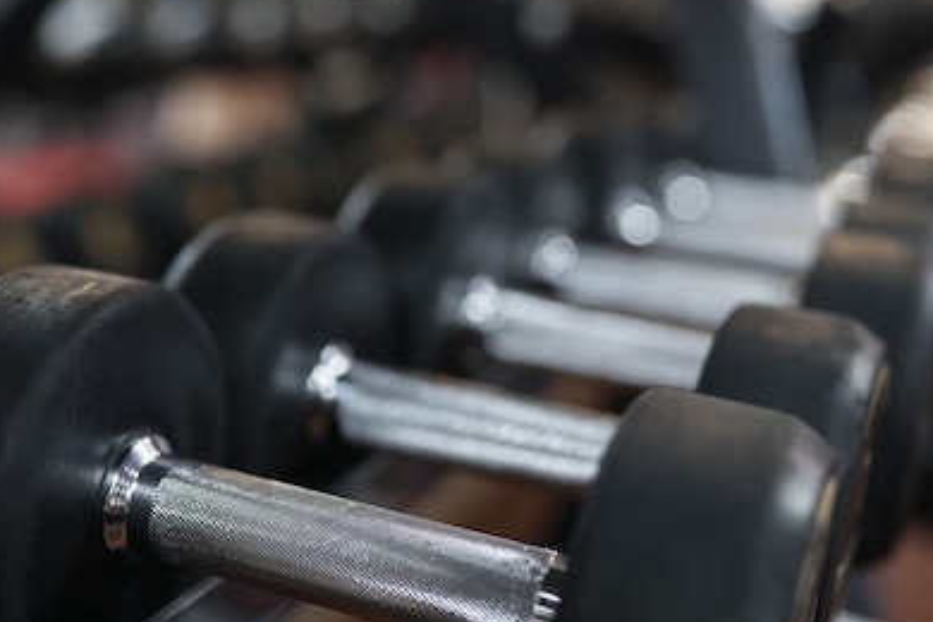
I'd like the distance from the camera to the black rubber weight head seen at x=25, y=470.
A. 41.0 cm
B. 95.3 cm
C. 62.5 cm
C. 62.5 cm
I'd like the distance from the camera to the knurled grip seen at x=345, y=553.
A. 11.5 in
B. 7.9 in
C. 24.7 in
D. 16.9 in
C. 24.7 in
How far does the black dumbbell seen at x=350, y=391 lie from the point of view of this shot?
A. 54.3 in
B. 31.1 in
B. 31.1 in
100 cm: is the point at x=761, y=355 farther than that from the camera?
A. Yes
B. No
B. No
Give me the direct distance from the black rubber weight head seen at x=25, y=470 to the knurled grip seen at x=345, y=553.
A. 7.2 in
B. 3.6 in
B. 3.6 in
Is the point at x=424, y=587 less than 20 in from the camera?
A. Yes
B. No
B. No
